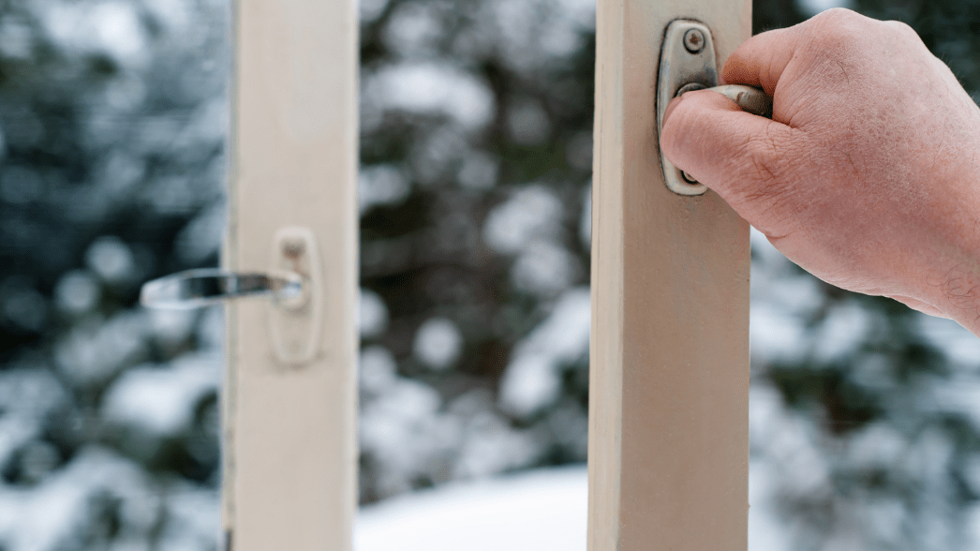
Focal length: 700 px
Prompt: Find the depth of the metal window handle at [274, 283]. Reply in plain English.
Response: The depth at the metal window handle at [274, 283] is 13.5 inches.

